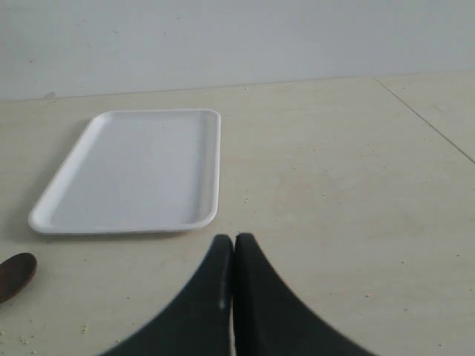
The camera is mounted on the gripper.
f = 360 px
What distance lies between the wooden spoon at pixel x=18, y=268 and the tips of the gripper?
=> About 11.1 in.
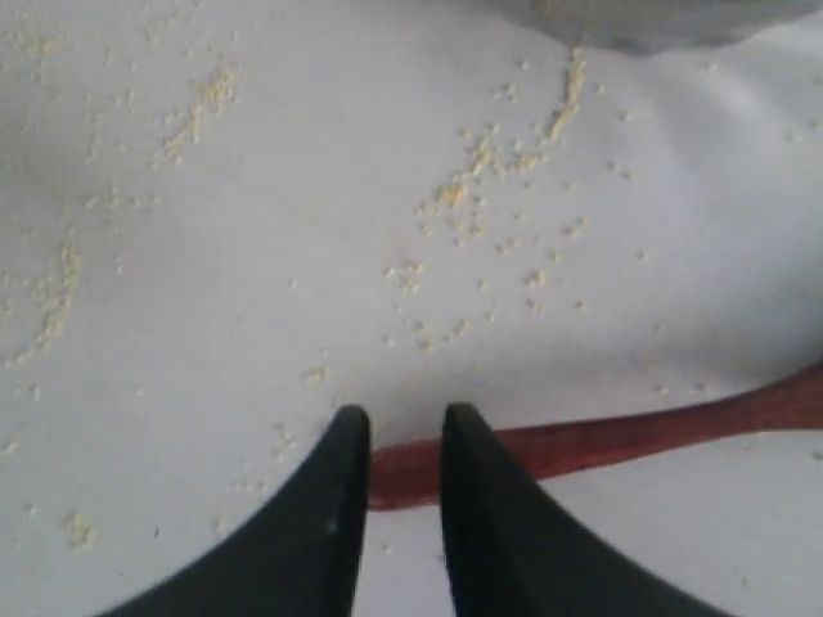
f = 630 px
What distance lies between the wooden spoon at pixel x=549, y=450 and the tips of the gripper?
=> About 2.3 in.
